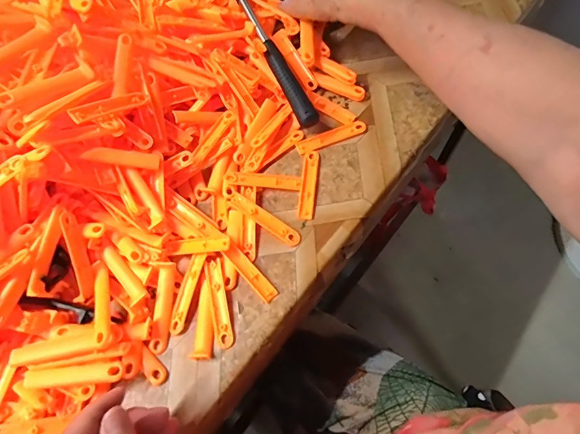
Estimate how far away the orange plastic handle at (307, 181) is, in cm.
36.9
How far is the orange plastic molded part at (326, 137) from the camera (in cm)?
39.1
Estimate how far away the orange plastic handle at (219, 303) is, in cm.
32.2
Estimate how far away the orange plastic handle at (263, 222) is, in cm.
35.0
